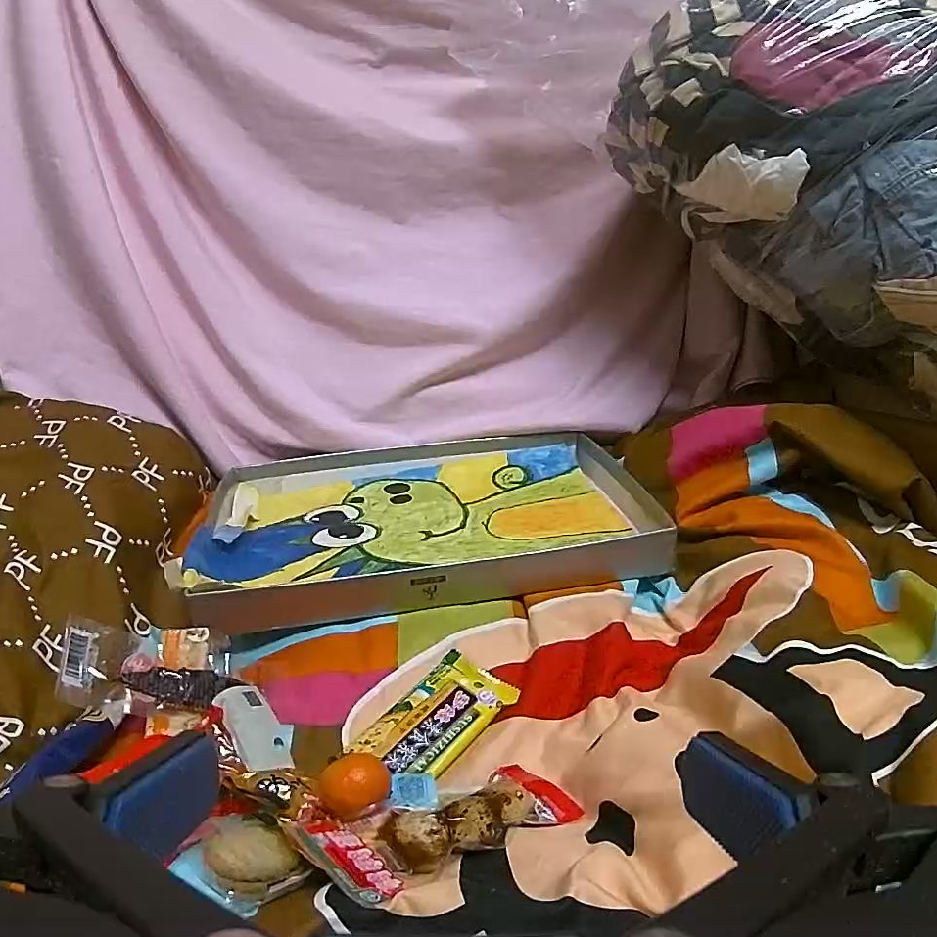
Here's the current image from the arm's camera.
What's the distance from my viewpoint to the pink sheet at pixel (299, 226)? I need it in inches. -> approx. 26.4 inches
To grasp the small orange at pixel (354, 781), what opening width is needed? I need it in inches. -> approx. 1.5 inches
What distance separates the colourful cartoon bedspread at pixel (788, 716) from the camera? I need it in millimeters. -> approx. 318 millimeters
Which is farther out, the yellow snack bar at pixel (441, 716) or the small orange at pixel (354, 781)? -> the yellow snack bar
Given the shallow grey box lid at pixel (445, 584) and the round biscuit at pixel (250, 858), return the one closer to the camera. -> the round biscuit
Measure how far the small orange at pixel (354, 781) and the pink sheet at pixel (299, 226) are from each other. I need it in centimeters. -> approx. 56.3 centimeters
